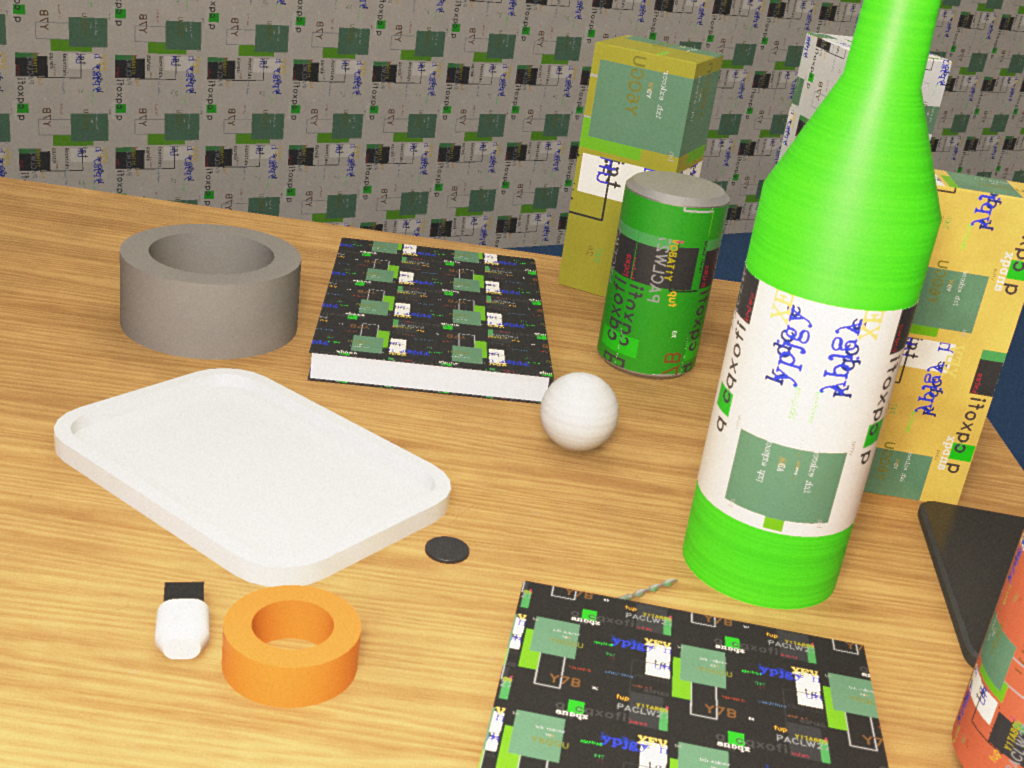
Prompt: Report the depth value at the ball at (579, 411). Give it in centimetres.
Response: 66

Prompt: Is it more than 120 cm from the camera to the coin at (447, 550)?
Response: No

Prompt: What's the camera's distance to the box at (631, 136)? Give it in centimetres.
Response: 86

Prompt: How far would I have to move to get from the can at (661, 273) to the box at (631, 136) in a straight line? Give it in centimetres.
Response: 15

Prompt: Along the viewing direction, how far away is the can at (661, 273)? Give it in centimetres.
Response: 75

